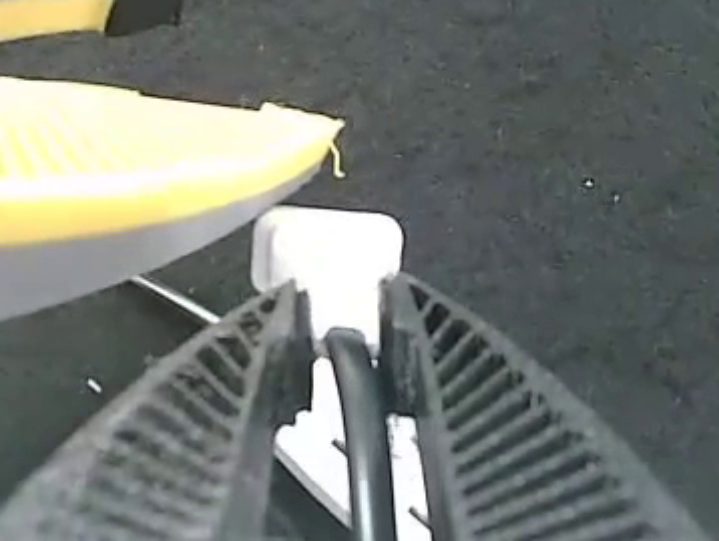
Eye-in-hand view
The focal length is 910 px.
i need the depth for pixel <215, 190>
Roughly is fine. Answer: 12 cm
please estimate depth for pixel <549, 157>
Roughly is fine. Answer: 25 cm
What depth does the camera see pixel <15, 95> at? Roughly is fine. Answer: 11 cm
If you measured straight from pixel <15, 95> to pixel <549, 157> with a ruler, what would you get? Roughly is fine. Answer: 17 cm
